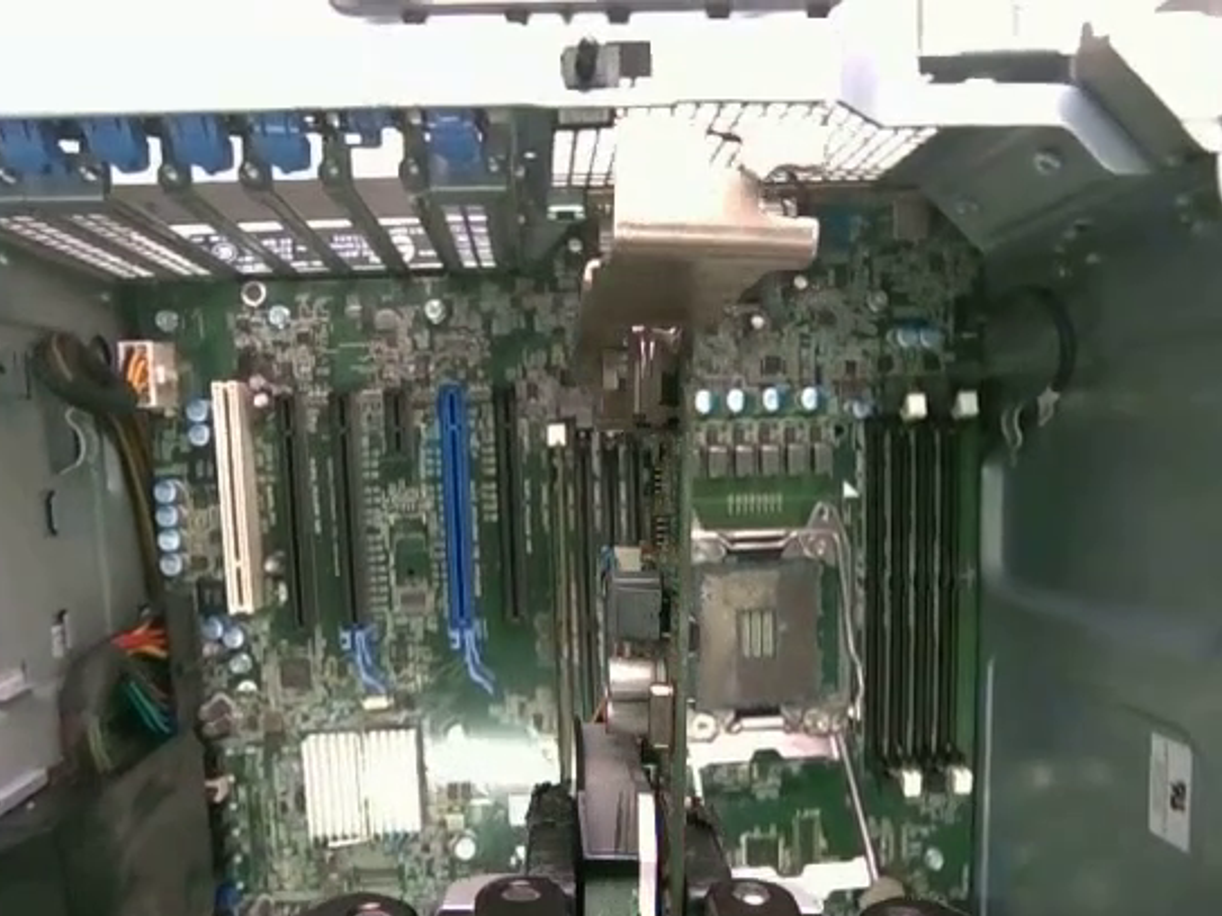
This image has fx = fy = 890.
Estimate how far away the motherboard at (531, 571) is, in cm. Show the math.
Physical span ≈ 31.2 cm
Endpoints: (169, 591), (964, 548)
Span in the image = √((964 − 169)² + (591 − 548)²) = 796 px
Distance from the camera = focal length × physical span / span in the image = 890 × 31.2 / 796 = 34.9 cm
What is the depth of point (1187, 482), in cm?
23.1
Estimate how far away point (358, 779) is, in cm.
34.8
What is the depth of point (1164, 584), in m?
0.242
